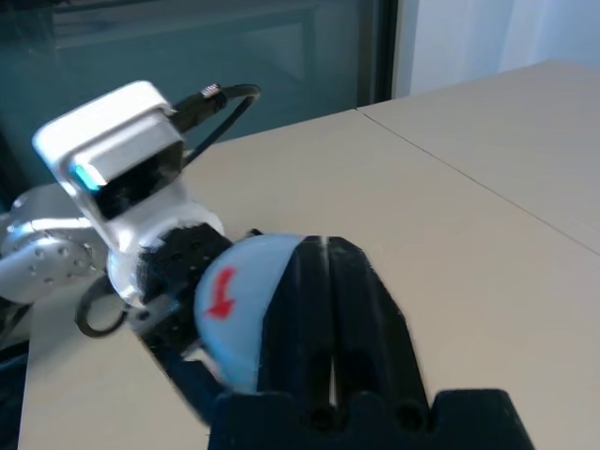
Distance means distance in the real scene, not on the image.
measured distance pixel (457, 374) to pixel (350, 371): 30 cm
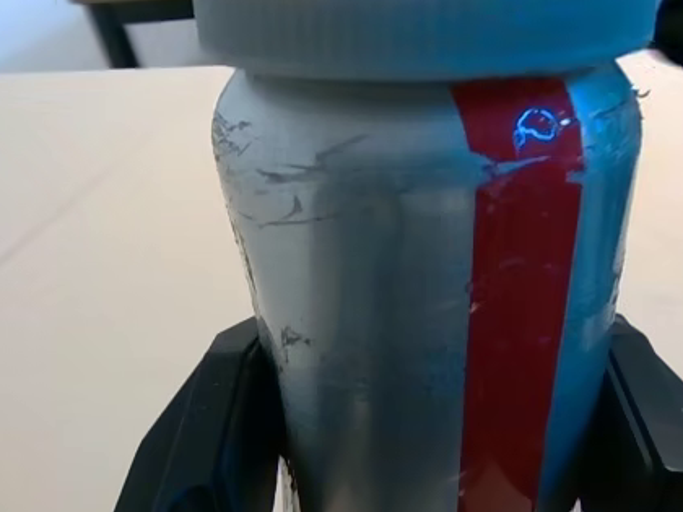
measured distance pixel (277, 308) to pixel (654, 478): 6 cm
